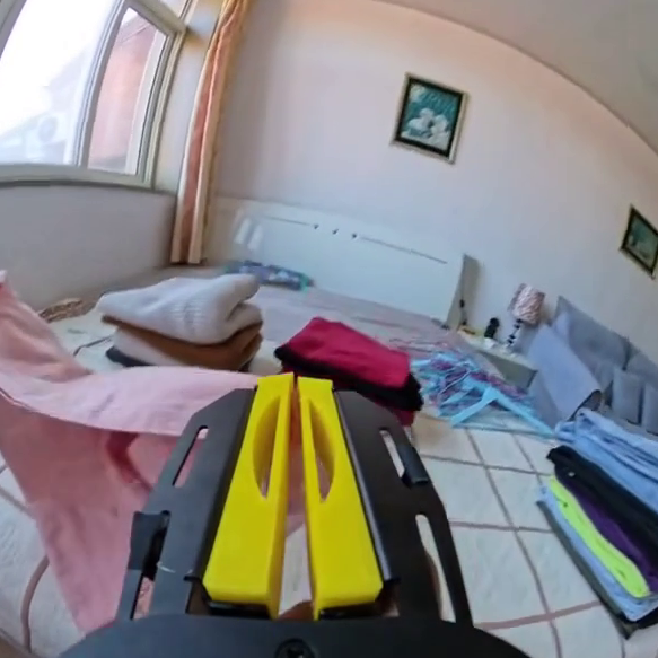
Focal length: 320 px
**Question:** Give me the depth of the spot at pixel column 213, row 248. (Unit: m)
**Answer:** Approximately 2.519 m

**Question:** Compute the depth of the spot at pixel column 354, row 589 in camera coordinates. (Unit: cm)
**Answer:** Approximately 4.9 cm

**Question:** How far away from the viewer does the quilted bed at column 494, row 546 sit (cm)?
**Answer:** Approximately 45.2 cm

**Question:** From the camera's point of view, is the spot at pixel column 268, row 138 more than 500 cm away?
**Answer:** No

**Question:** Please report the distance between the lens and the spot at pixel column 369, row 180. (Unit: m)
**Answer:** Approximately 2.399 m

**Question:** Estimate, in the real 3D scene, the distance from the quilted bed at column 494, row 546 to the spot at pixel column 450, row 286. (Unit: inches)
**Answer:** Approximately 90.5 in

